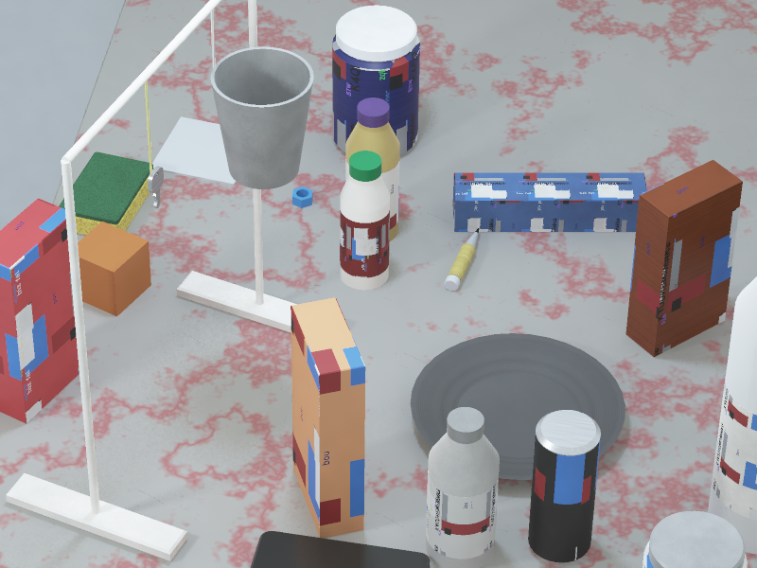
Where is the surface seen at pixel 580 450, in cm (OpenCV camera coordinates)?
(16.3, 13.4, 207.5)

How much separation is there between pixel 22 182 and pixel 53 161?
0.067 m

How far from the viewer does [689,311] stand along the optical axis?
92.64 inches

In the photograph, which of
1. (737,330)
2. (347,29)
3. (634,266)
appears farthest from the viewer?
(347,29)

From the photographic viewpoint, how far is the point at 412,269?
96.51 inches

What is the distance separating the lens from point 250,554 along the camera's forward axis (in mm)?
2165

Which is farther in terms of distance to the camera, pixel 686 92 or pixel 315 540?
pixel 686 92

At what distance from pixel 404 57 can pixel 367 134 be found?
0.138m

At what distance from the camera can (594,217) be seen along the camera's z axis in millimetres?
2484

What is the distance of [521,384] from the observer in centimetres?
232.3

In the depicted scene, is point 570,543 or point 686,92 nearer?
point 570,543

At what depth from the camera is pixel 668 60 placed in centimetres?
271.8

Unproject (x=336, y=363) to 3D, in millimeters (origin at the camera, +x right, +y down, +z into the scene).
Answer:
(-34, 63, 2067)

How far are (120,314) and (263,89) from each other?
321 millimetres

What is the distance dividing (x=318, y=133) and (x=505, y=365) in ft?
1.307

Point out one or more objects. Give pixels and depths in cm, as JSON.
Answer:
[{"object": "bottle", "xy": [364, 223], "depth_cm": 237.6}, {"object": "plate", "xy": [516, 393], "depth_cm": 231.4}]

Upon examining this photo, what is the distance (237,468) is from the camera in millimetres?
2243

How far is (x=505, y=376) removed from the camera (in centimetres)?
233.1
